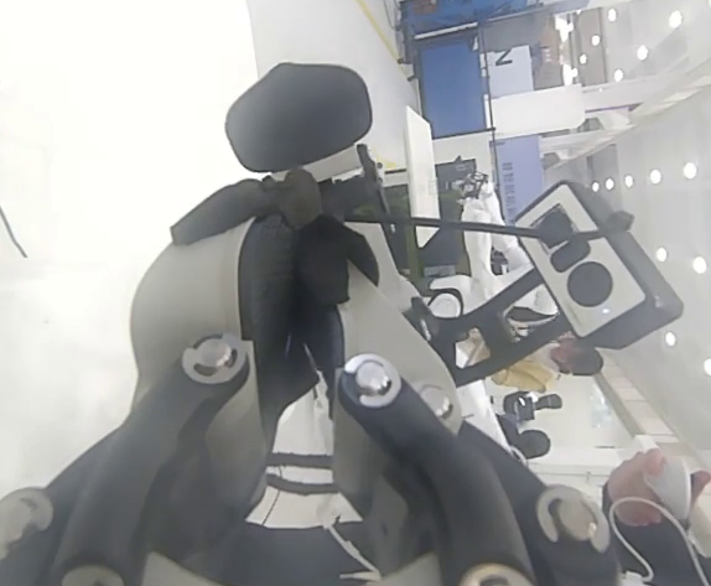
measured depth of point column 47, row 176: 36.0 cm.
camera depth of point column 161, row 445: 8.0 cm.
viewer distance to point column 559, row 97: 600.7 cm.
measured depth of point column 343, row 37: 380.9 cm.
range delta point column 9, row 300 minus point column 130, row 560: 26.1 cm.
point column 535, row 305 camera distance: 28.0 cm.
